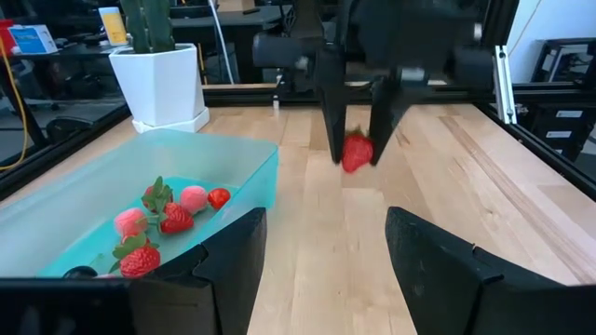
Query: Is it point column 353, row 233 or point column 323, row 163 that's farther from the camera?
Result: Point column 323, row 163
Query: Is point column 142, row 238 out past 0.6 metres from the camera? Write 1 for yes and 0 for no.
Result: 0
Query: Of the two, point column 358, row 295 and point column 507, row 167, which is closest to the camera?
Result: Point column 358, row 295
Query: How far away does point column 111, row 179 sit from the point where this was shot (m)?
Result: Around 0.345 metres
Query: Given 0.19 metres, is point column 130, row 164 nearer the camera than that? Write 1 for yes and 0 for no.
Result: 0
